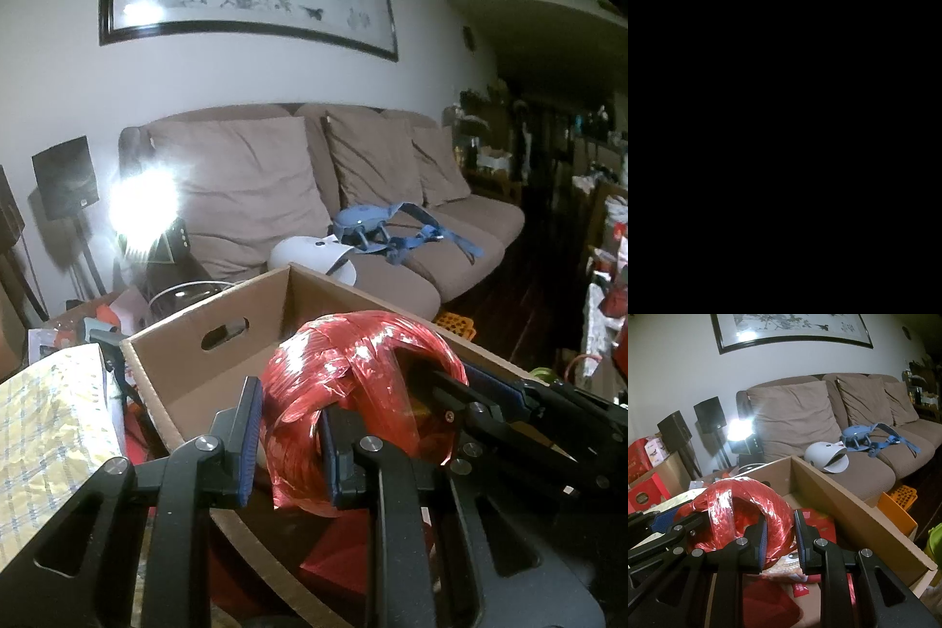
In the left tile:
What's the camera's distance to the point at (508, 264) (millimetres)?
1688 mm
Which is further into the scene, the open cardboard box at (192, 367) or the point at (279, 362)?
The open cardboard box at (192, 367)
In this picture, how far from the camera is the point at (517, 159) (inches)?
92.2 in
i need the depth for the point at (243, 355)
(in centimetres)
39.3 cm
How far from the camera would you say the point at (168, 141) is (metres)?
0.681 m
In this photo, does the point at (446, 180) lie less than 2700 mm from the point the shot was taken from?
Yes
